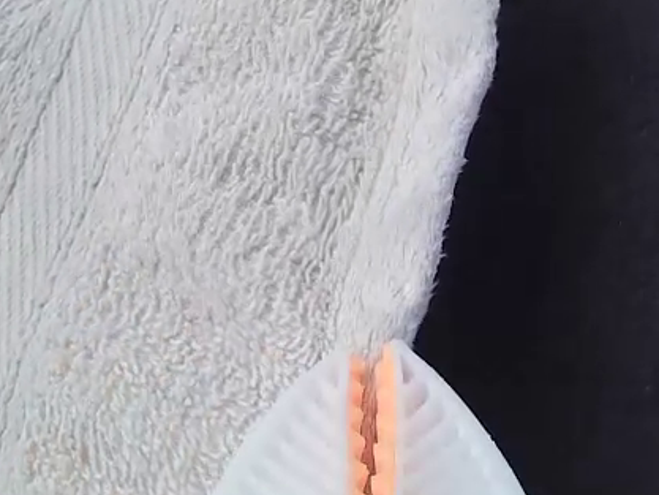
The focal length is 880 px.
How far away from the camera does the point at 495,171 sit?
0.146 metres

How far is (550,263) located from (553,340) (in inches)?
0.51

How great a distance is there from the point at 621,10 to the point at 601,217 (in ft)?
0.130

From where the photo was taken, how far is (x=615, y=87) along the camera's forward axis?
0.145 meters

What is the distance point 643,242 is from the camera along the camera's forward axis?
0.139 metres

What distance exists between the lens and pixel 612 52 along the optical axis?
0.146 m

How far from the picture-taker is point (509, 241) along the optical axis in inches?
5.61

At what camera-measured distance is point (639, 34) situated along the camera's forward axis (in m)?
0.146

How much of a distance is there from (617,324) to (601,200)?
0.021 metres

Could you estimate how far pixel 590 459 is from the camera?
133 millimetres

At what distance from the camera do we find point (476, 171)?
146 millimetres

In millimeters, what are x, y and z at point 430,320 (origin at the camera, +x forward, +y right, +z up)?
(142, 16, -12)

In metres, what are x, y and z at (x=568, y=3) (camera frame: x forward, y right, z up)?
(0.149, 0.043, 0.044)
